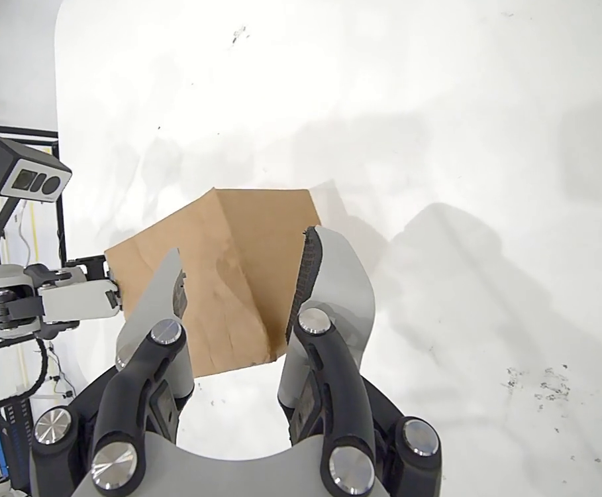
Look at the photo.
Guess how far the spot at pixel column 432, row 193 is from the lens.
Answer:
approx. 16.4 centimetres
Guess how far the spot at pixel column 487, row 373 is from the lens.
Answer:
approx. 16.0 centimetres
Guess how far the spot at pixel column 332, row 222 is from the lens.
Answer:
approx. 19.8 centimetres
Guess how far the spot at pixel column 216, row 415 is from the lens.
Answer:
approx. 29.8 centimetres
Guess how far the spot at pixel column 106, row 212 is from the lens.
Answer:
approx. 37.9 centimetres
